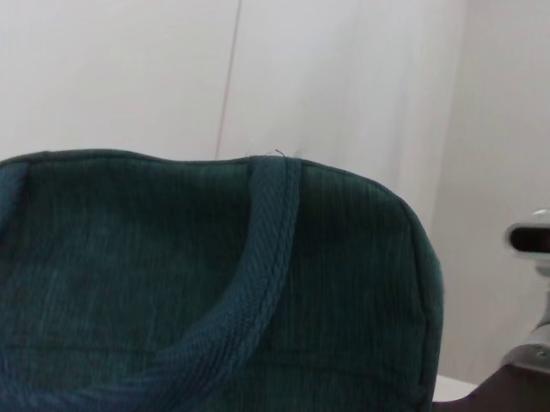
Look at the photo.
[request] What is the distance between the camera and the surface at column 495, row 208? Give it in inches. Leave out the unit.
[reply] 60.3
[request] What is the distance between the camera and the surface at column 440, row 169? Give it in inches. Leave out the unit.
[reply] 63.2
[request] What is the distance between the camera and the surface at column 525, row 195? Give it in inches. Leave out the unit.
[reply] 59.0
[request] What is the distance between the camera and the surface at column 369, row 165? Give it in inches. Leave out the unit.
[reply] 44.2
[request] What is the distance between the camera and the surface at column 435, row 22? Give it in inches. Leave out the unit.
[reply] 54.3
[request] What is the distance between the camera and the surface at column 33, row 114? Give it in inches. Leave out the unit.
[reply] 18.3
